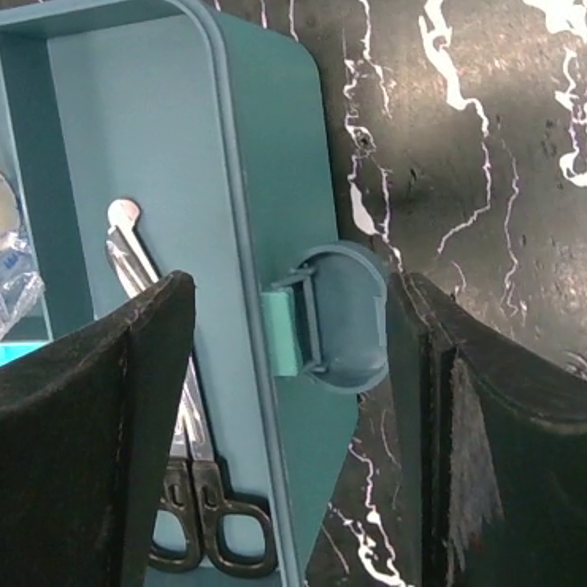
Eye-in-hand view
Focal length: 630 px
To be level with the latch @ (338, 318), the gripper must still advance 2 centimeters.
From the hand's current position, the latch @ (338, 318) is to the right.
